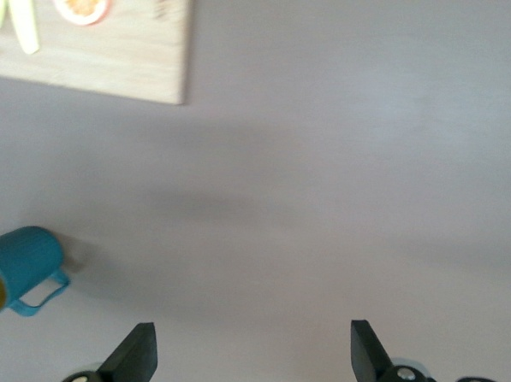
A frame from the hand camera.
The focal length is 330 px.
[INFO] hand lateral shift for the handle at pixel (60, 277) (meters): left by 0.279
[INFO] the handle at pixel (60, 277) depth from viewpoint (meters): 0.444
[INFO] the teal cup at pixel (31, 252) approach depth from the gripper tips (meters): 0.237
[INFO] the teal cup at pixel (31, 252) L/R of the fingertips: left
